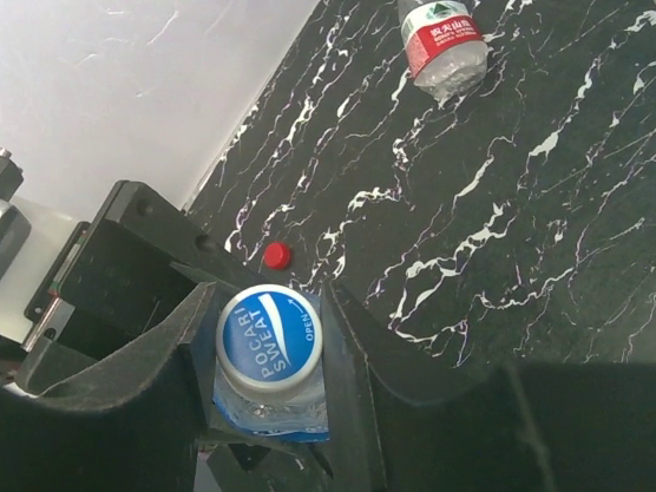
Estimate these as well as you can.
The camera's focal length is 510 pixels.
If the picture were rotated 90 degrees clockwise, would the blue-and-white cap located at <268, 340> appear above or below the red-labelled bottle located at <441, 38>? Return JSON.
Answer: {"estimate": "above"}
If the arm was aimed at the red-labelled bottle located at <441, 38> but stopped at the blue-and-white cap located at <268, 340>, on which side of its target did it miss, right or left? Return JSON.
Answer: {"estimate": "left"}
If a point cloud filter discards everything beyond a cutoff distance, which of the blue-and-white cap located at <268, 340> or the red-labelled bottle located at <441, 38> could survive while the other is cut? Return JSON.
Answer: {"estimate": "the blue-and-white cap"}
